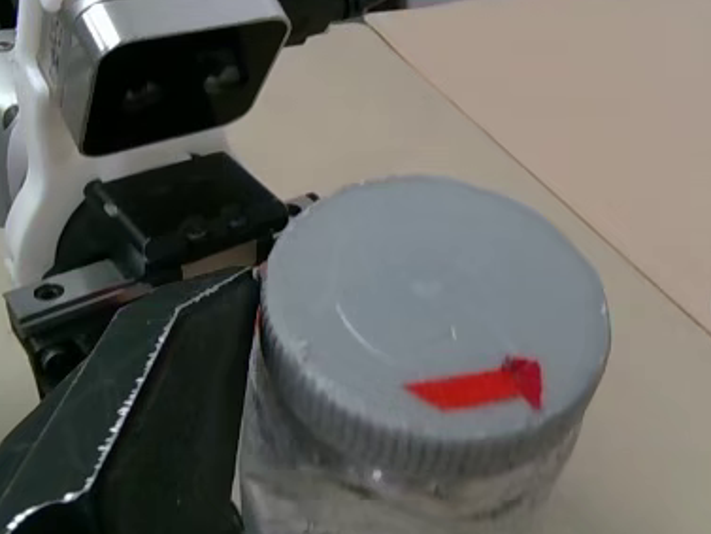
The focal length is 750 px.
- How far off is the grey lid located at column 430, row 312 from whoever took this picture? In cm, please.
= 9.3
- How far off is pixel column 217, row 131 from whoever took this picture? In cm, please.
= 18.1
- How far off is pixel column 268, row 455 from whoever took this picture? In cm, please.
= 9.9
- How far off is pixel column 449, row 155 from whoever took this picture? In cm, please.
= 47.1
